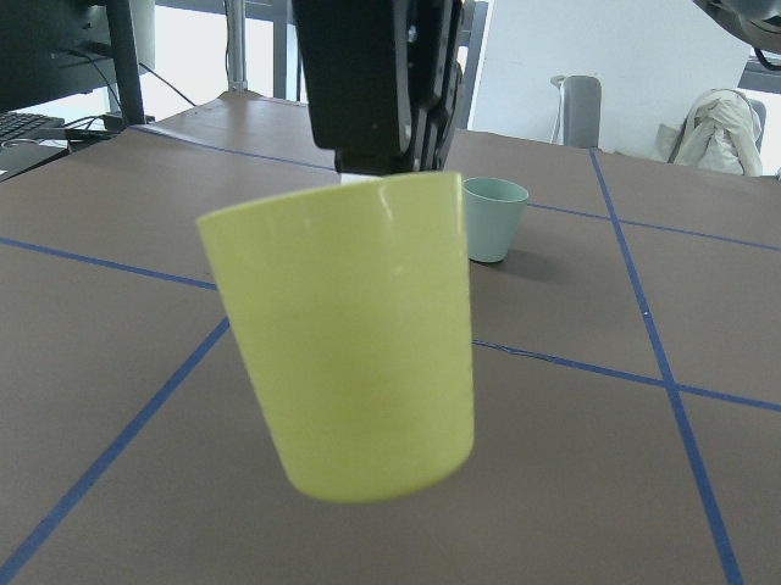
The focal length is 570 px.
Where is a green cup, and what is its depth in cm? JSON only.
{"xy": [343, 280], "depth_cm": 13.7}
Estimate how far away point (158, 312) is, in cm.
51.7
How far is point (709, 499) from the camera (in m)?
0.401
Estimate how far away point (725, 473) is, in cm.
42.4
